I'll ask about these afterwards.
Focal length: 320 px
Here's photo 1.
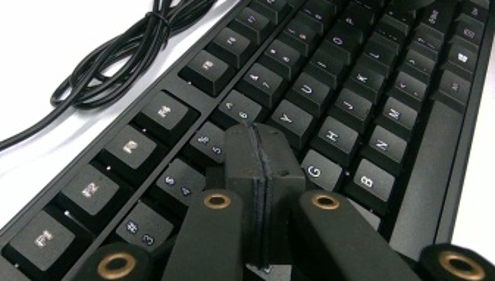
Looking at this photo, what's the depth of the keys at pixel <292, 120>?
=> It's 130 mm away.
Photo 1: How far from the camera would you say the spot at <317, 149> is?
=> It's 126 mm away.
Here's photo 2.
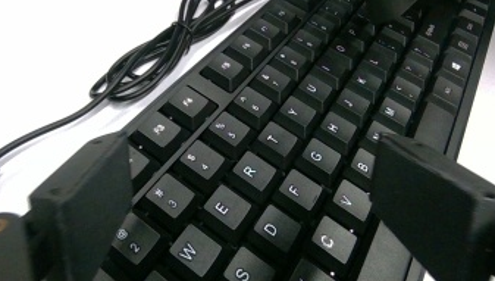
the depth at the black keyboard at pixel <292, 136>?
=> It's about 141 mm away.
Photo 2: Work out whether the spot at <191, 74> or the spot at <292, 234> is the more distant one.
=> I think the spot at <191, 74>.
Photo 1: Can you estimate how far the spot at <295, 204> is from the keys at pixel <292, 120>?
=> About 62 mm apart.
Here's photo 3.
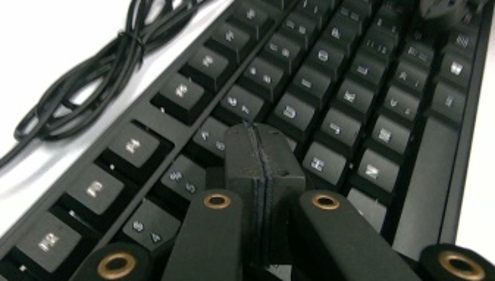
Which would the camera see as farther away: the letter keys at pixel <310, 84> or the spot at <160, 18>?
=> I think the spot at <160, 18>.
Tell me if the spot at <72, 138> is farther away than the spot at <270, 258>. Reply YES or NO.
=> YES.
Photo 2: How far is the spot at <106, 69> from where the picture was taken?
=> Its depth is about 170 mm.
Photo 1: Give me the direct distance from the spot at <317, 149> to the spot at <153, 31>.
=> 97 mm
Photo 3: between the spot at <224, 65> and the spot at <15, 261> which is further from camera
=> The farther one is the spot at <224, 65>.
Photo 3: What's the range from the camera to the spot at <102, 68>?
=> Roughly 143 mm.
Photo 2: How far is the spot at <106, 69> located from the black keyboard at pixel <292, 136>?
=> About 108 mm.
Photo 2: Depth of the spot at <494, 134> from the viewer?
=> Close to 191 mm.
